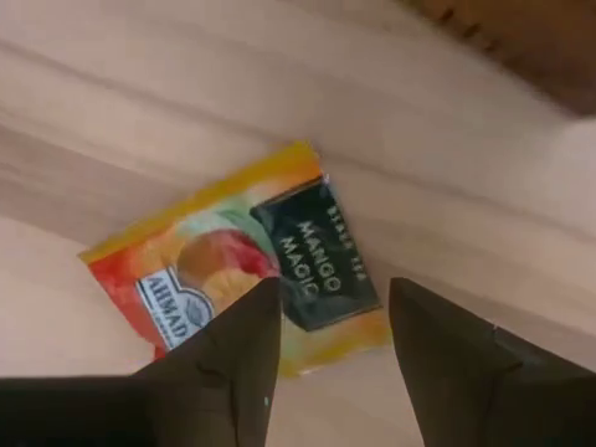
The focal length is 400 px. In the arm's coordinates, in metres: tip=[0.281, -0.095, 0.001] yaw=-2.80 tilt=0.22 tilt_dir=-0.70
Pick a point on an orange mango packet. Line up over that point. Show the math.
Orange mango packet: pixel (258, 229)
Spot straight below the gripper: (339, 279)
Error right in the picture ≈ -0.024 m
Error up in the picture ≈ 0.015 m
Picture right, in the arm's axes = (cos(yaw), sin(yaw)) = (cos(-2.80), sin(-2.80)) = (-0.942, -0.335)
Picture up, in the arm's axes = (-sin(yaw), cos(yaw)) = (0.335, -0.942)
Move = error right * picture right + error up * picture up = -0.024 * (-0.942, -0.335) + 0.015 * (0.335, -0.942) = (0.028, -0.006) m
New position = tip + move = (0.281, -0.095) + (0.028, -0.006) = (0.309, -0.101) m
Length of the move = sqrt(0.028^2 + (-0.006)^2) = 0.029 m
Lined up before moving (within 0.02 m)? 0.029 >= 0.02, so no
